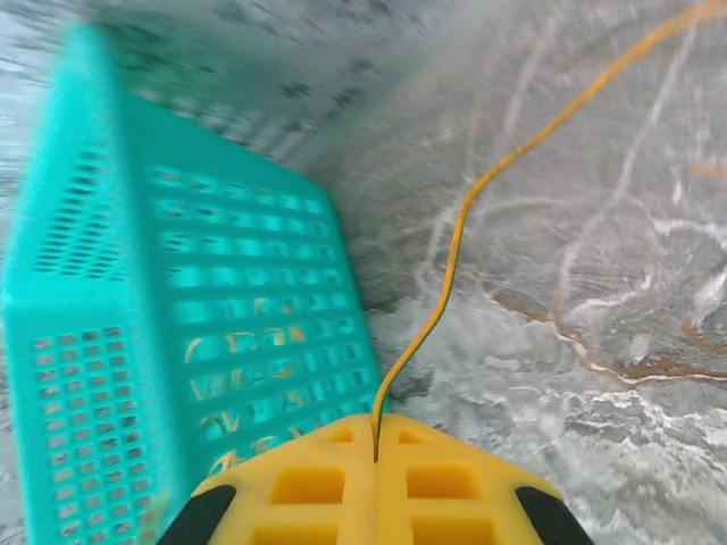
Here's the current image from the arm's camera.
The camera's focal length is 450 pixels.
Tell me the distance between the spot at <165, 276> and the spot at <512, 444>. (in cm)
12
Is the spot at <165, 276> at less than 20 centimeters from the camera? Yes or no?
yes
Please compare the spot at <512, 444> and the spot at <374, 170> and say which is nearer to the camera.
spot at <512, 444>
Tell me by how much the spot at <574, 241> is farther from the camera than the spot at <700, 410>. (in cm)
2
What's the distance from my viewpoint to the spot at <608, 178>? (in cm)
13
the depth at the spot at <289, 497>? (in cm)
7
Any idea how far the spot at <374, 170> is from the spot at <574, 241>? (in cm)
9
